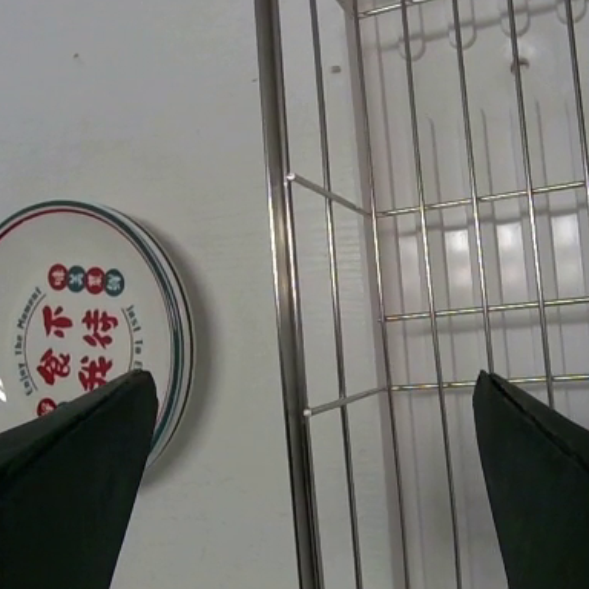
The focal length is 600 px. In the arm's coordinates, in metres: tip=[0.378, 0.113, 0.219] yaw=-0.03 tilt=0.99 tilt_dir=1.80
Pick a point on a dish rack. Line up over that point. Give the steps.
Dish rack: at (470, 218)
Where the gripper would land: (455, 367)
Gap right in the picture ~ 0.009 m
Gap up in the picture ~ 0.080 m
Picture right, in the arm's axes = (cos(yaw), sin(yaw)) = (cos(-0.03), sin(-0.03)) = (1.000, -0.030)
Picture up, in the arm's axes = (-sin(yaw), cos(yaw)) = (0.030, 1.000)
Move = gap right * picture right + gap up * picture up = 0.009 * (1.000, -0.030) + 0.080 * (0.030, 1.000) = (0.011, 0.080) m
Target = tip + move = (0.378, 0.113) + (0.011, 0.080) = (0.389, 0.193) m
Length of the move = sqrt(0.011**2 + 0.080**2) = 0.081 m
Lined up before the move (within 0.02 m)? 0.081 >= 0.02, so no
